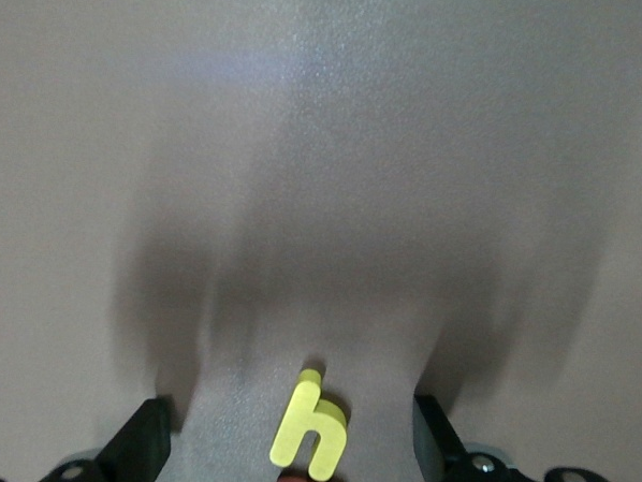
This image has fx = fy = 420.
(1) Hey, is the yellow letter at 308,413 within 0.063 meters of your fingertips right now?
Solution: Yep
